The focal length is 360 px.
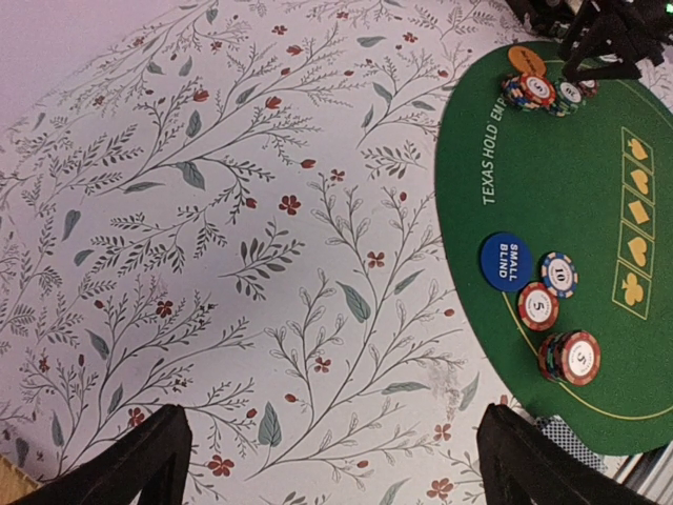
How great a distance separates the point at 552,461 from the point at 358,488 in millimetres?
206

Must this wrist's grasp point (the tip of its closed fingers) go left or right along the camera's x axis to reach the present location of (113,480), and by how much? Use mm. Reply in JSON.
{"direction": "left", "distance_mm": 46}

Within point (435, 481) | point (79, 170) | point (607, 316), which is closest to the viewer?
point (435, 481)

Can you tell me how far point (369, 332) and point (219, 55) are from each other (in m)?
0.309

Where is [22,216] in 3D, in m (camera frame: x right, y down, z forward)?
(-0.319, -0.032, 0.271)

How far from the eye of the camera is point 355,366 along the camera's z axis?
0.803ft

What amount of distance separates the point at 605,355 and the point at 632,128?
0.284 meters

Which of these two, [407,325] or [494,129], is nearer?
[407,325]

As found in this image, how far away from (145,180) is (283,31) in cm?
21.4

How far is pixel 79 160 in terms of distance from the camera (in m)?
0.289

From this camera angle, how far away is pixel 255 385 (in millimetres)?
239

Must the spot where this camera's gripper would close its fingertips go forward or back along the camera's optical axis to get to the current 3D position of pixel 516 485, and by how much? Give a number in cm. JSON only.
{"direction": "back", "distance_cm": 1.9}

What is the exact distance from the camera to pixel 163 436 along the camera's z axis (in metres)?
0.077

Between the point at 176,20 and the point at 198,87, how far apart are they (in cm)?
13.5

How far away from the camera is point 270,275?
0.860 ft

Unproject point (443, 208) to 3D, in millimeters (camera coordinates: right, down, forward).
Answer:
(88, -31, 279)

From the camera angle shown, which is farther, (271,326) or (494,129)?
(494,129)

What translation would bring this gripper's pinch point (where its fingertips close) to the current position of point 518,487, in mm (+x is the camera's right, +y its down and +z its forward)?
(50, 14, -20)

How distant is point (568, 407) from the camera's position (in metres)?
0.232

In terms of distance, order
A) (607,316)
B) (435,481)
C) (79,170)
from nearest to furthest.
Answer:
(435,481), (607,316), (79,170)

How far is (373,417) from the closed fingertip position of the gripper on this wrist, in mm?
159

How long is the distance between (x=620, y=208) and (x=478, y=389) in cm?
24.1

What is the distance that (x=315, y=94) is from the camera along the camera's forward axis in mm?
311

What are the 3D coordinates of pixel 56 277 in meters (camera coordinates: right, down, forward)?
(-0.249, 0.026, 0.255)

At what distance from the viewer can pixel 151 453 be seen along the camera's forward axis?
2.78 inches

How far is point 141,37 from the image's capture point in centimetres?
33.8
